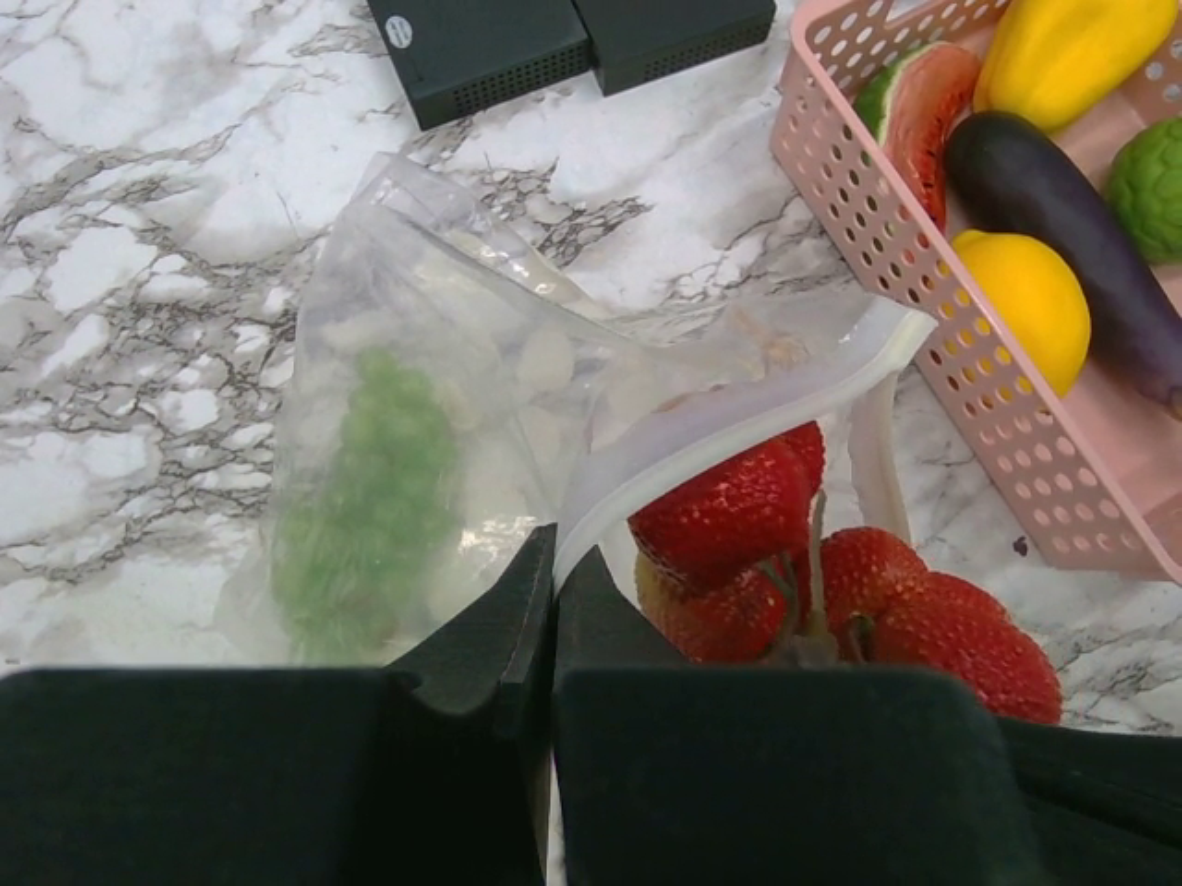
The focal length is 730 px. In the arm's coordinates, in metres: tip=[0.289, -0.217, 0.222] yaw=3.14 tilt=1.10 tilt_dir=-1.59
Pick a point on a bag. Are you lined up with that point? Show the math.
Bag: pixel (470, 407)
Where the gripper would land if lowered straight down: (571, 586)
Gap right in the image ~ -0.050 m
Gap up in the image ~ 0.087 m
Image right, in the arm's axes = (cos(yaw), sin(yaw)) = (cos(3.14), sin(3.14)) = (-1.000, 0.002)
Image up, in the arm's axes = (-sin(yaw), cos(yaw)) = (-0.002, -1.000)
Move = gap right * image right + gap up * image up = -0.050 * (-1.000, 0.002) + 0.087 * (-0.002, -1.000) = (0.050, -0.087) m
Target = tip + move = (0.289, -0.217) + (0.050, -0.087) = (0.339, -0.304) m
Distance to move = sqrt(0.050**2 + (-0.087)**2) = 0.100 m
Lined up (within 0.02 m)? 0.100 >= 0.02, so no
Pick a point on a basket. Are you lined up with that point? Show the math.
Basket: pixel (1085, 466)
Where the gripper would land if lowered straight down: (571, 586)
Gap right in the image ~ 0.206 m
Gap up in the image ~ 0.043 m
Image right, in the arm's axes = (cos(yaw), sin(yaw)) = (cos(3.14), sin(3.14)) = (-1.000, 0.002)
Image up, in the arm's axes = (-sin(yaw), cos(yaw)) = (-0.002, -1.000)
Move = gap right * image right + gap up * image up = 0.206 * (-1.000, 0.002) + 0.043 * (-0.002, -1.000) = (-0.206, -0.043) m
Target = tip + move = (0.289, -0.217) + (-0.206, -0.043) = (0.083, -0.260) m
Distance to move = sqrt((-0.206)**2 + (-0.043)**2) = 0.210 m
Lined up (within 0.02 m)? 0.210 >= 0.02, so no
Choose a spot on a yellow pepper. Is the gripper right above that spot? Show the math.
Yellow pepper: pixel (1061, 54)
Where the gripper would land if lowered straight down: (571, 586)
Gap right in the image ~ 0.235 m
Gap up in the image ~ 0.248 m
Image right, in the arm's axes = (cos(yaw), sin(yaw)) = (cos(3.14), sin(3.14)) = (-1.000, 0.002)
Image up, in the arm's axes = (-sin(yaw), cos(yaw)) = (-0.002, -1.000)
Move = gap right * image right + gap up * image up = 0.235 * (-1.000, 0.002) + 0.248 * (-0.002, -1.000) = (-0.235, -0.248) m
Target = tip + move = (0.289, -0.217) + (-0.235, -0.248) = (0.054, -0.465) m
Distance to move = sqrt((-0.235)**2 + (-0.248)**2) = 0.342 m
Lined up (within 0.02 m)? 0.342 >= 0.02, so no
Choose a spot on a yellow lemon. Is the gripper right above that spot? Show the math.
Yellow lemon: pixel (1024, 277)
Where the gripper would land if lowered straight down: (571, 586)
Gap right in the image ~ 0.199 m
Gap up in the image ~ 0.130 m
Image right, in the arm's axes = (cos(yaw), sin(yaw)) = (cos(3.14), sin(3.14)) = (-1.000, 0.002)
Image up, in the arm's axes = (-sin(yaw), cos(yaw)) = (-0.002, -1.000)
Move = gap right * image right + gap up * image up = 0.199 * (-1.000, 0.002) + 0.130 * (-0.002, -1.000) = (-0.199, -0.130) m
Target = tip + move = (0.289, -0.217) + (-0.199, -0.130) = (0.090, -0.347) m
Distance to move = sqrt((-0.199)**2 + (-0.130)**2) = 0.238 m
Lined up (within 0.02 m)? 0.238 >= 0.02, so no
